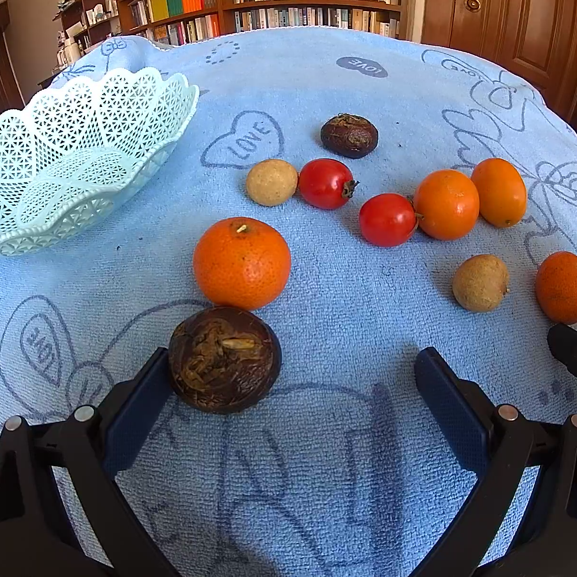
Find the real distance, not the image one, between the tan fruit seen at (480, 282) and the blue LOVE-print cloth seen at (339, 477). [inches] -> About 3.7 inches.
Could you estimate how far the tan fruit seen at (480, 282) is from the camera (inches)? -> About 4.2 inches.
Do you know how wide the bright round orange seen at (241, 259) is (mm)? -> About 38 millimetres.
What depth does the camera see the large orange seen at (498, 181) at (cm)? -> About 13.4 centimetres.
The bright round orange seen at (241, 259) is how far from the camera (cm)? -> About 10.4 centimetres.
